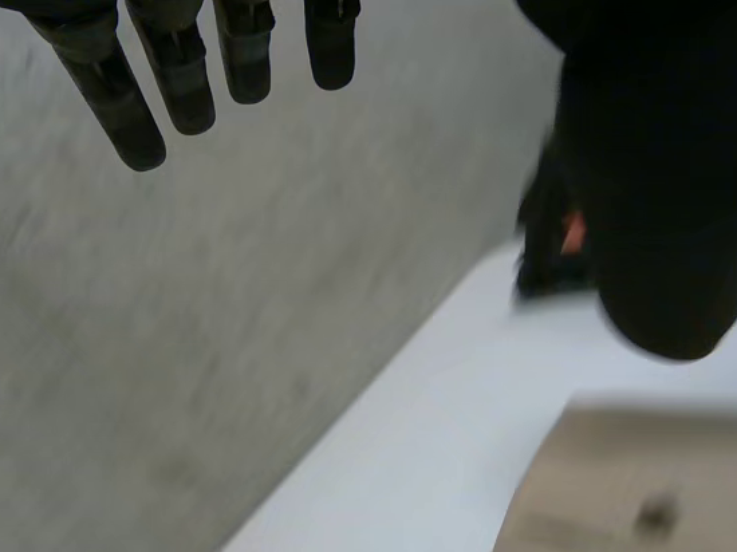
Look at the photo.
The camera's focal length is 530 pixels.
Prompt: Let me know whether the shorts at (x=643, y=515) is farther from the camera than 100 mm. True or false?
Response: true

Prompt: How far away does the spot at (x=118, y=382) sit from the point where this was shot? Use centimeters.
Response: 56.2

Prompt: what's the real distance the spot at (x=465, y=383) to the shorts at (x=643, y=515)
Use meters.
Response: 0.341

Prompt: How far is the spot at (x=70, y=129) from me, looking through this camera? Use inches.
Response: 23.1

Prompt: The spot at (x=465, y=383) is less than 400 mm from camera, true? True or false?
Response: false

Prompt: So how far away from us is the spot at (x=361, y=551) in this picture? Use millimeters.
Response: 440

